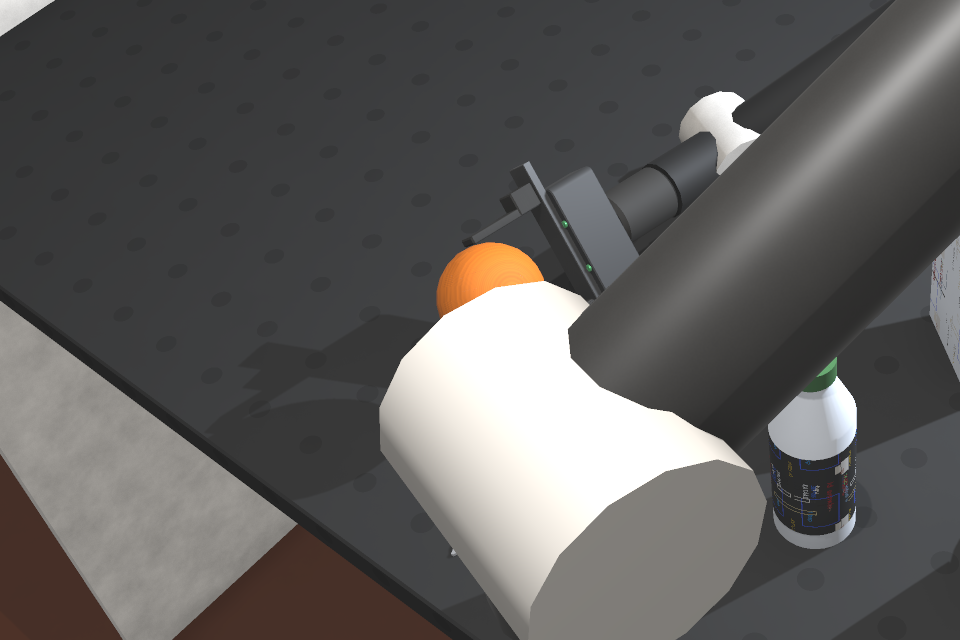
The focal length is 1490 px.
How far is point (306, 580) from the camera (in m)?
2.16
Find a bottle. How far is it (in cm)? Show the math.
Position in the image: (815, 464)
Edges: (769, 452), (855, 452)
Span in pixels = 855 - 769 = 86 px
Physical span ≈ 5.0 cm
Distance = focal length · physical span / span in pixels = 1490 · 5.0 / 86 = 86.6 cm
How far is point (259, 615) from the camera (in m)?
2.14
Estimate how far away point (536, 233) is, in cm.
118.7
